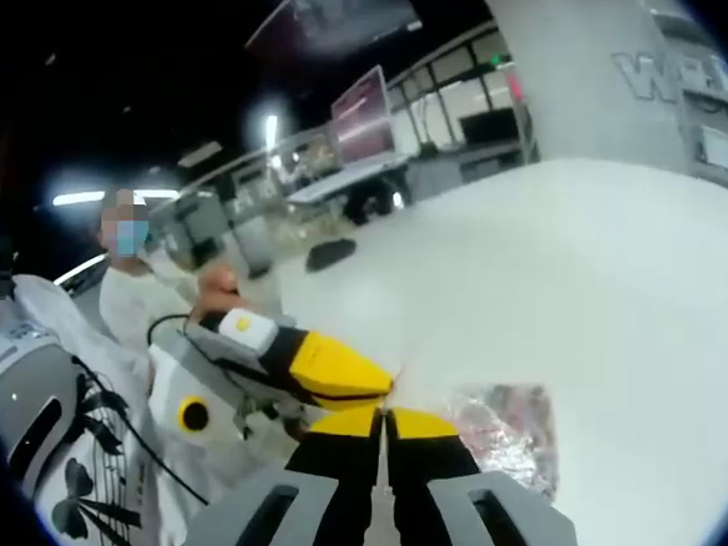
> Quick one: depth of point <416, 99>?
From where the picture was taken, point <416, 99> is about 3.94 metres away.
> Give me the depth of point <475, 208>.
The range from the camera to point <475, 208> is 0.51 metres.
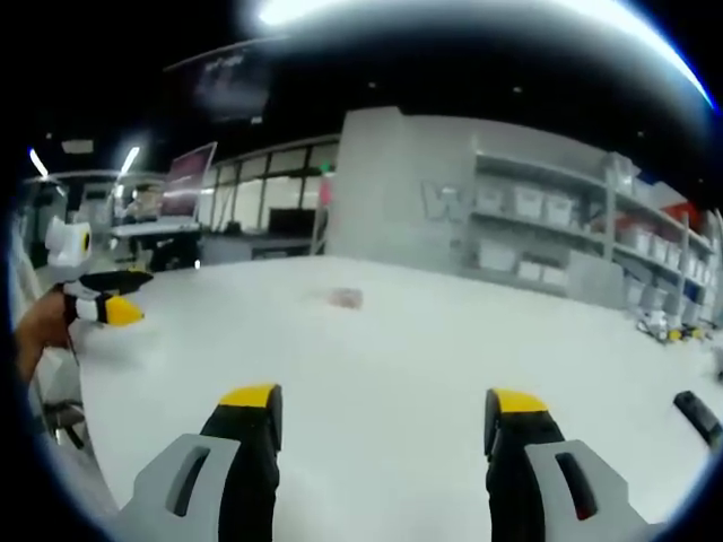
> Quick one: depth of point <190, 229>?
From where the picture was taken, point <190, 229> is about 0.49 metres away.
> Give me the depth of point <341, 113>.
The range from the camera to point <341, 113> is 2.91 metres.
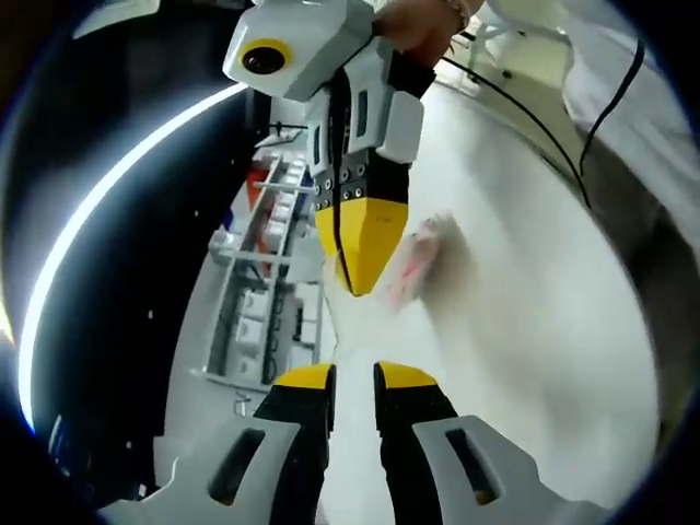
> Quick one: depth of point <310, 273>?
From where the picture was taken, point <310, 273> is about 1.53 metres away.
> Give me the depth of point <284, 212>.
The range from the camera to point <284, 212> is 3.51 metres.
